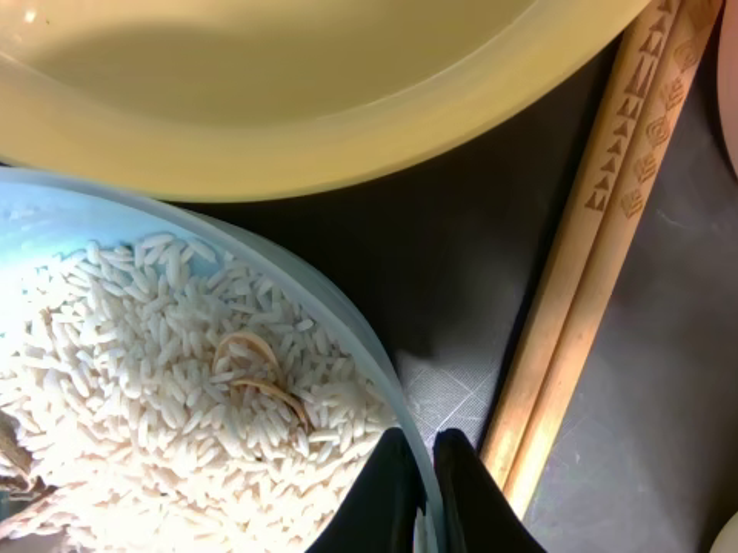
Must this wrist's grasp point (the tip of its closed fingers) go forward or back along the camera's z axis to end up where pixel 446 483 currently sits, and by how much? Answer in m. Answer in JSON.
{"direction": "back", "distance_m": 0.024}

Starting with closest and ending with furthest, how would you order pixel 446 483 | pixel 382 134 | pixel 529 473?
pixel 446 483
pixel 382 134
pixel 529 473

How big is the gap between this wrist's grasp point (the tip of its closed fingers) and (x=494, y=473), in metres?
0.031

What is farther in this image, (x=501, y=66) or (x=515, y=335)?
(x=515, y=335)

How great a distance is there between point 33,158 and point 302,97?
48mm

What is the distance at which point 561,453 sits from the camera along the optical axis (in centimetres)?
11.8

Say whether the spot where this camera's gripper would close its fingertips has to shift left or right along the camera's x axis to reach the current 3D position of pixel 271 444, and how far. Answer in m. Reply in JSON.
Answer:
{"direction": "left", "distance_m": 0.030}

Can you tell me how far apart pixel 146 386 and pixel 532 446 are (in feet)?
0.285

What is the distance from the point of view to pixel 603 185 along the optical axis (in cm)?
9.6

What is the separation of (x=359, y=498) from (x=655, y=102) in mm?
88

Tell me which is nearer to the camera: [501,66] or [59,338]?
[501,66]

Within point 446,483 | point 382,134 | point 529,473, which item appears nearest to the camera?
point 446,483

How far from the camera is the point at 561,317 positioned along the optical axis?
0.103m

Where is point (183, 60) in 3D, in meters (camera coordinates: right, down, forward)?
(-0.035, -0.041, 0.098)

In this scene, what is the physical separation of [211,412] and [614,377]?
92 mm

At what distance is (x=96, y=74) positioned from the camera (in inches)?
3.94

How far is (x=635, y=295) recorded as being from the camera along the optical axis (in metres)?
0.106

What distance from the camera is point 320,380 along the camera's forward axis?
0.109 m

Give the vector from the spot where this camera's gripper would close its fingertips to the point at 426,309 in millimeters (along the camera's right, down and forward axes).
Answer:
(4, -27, 16)

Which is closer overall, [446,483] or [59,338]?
[446,483]

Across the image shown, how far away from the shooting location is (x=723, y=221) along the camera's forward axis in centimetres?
10.0

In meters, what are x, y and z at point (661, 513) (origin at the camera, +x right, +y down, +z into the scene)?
(0.076, 0.061, 0.121)

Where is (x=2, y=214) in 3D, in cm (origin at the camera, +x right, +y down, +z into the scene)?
(-6.8, -1.2, 10.0)

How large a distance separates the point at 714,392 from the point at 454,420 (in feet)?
0.205

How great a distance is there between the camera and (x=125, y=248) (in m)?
0.108

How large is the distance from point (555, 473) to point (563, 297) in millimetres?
49

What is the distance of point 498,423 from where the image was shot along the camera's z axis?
11.3 centimetres
